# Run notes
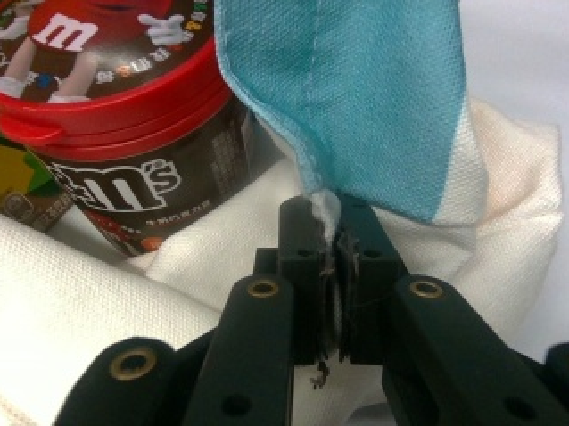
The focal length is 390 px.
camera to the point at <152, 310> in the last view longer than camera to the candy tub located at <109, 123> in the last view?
Yes
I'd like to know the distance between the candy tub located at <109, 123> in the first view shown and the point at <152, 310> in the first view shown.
5.0 cm
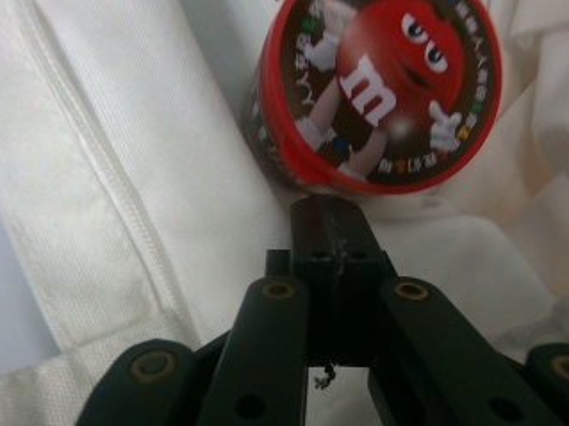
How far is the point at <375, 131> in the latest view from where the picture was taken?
9.7 cm
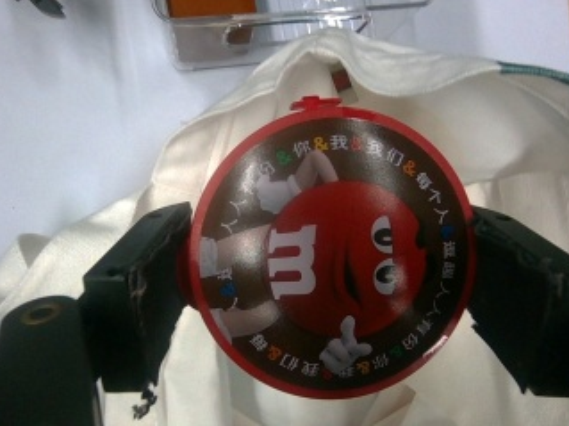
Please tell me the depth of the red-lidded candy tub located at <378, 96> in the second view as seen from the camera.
9.6 cm
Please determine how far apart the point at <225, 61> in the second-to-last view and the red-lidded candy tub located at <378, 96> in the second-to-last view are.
9.0 cm
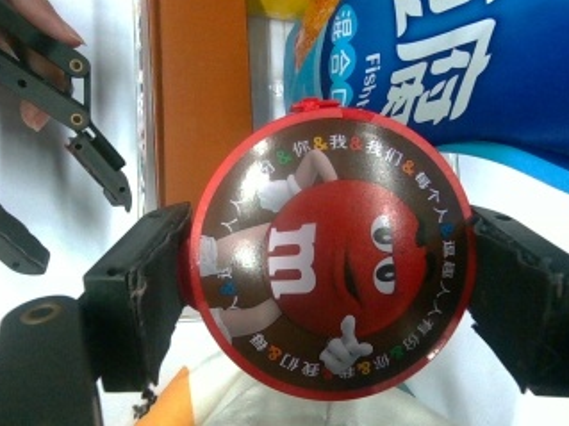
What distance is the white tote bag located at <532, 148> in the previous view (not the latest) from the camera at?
18.1 cm
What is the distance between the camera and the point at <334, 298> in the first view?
7.6 cm
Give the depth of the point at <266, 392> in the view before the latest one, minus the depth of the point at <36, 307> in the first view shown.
16.2 cm
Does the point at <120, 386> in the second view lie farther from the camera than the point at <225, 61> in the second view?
No
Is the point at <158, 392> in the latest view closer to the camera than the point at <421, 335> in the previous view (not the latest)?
No
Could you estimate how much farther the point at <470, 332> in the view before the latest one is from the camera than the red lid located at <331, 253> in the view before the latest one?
15.9 cm
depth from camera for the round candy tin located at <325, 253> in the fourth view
8.7 cm
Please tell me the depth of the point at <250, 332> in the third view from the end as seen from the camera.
6.1 cm
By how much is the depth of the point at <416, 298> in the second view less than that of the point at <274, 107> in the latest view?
18.7 cm
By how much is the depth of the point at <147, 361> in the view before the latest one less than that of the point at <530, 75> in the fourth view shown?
2.4 cm
